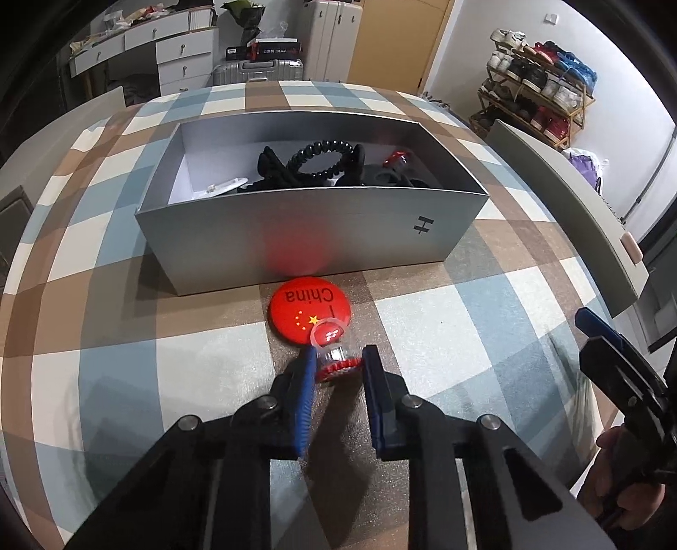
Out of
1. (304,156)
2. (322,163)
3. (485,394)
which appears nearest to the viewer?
(485,394)

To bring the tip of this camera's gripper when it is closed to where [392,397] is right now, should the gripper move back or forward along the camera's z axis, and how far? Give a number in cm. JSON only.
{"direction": "back", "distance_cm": 4.9}

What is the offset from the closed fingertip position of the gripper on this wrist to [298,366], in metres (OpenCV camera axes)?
(-0.016, -0.004, -0.030)

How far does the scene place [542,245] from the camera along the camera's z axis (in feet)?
0.759

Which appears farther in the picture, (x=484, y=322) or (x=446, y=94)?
(x=446, y=94)

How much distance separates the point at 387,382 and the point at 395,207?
8.0 centimetres

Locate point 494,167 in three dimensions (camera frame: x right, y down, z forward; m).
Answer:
(0.237, -0.187, 0.315)

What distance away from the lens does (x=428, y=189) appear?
0.381 feet

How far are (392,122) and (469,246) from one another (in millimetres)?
119

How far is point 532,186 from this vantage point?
0.333 m

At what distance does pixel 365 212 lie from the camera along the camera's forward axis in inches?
4.66

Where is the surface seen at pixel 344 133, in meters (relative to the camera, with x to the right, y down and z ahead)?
(0.004, -0.117, 0.170)

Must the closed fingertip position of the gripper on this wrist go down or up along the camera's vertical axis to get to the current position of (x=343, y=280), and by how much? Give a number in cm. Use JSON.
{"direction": "up", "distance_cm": 4.0}

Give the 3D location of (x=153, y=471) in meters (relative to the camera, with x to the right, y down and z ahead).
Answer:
(-0.050, 0.049, 0.044)

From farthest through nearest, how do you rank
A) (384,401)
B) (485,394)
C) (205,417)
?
1. (485,394)
2. (205,417)
3. (384,401)

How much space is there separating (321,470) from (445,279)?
0.142 m

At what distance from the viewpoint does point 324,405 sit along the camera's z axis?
116mm

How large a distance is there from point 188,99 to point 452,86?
220.4cm

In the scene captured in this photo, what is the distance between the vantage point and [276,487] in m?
0.091

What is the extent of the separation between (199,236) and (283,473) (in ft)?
0.368

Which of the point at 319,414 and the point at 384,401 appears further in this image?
the point at 319,414

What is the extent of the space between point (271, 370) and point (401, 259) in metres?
0.103

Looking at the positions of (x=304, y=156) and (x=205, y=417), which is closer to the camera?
(x=205, y=417)

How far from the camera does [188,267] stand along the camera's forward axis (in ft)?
0.370

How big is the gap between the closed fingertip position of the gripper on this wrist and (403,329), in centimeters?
4.1

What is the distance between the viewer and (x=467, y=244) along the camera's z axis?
19.7 centimetres

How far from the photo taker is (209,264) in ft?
0.382
